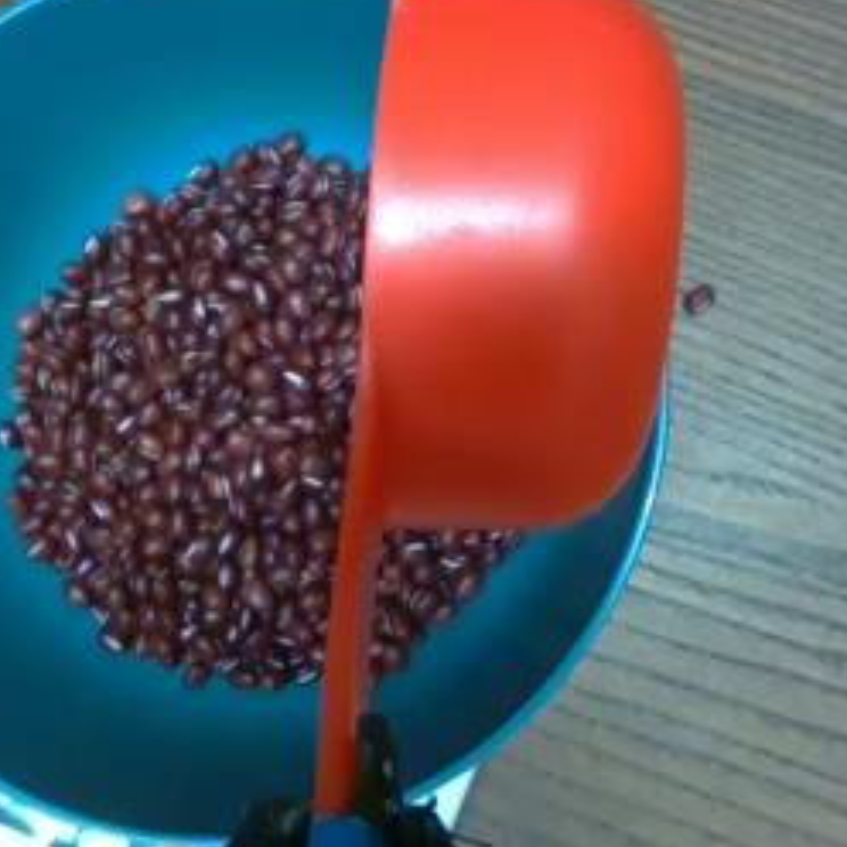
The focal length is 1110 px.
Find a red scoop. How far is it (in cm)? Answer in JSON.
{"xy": [524, 220], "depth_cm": 9.7}
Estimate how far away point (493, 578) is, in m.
0.249
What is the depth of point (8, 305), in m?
0.262
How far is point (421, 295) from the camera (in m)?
0.098
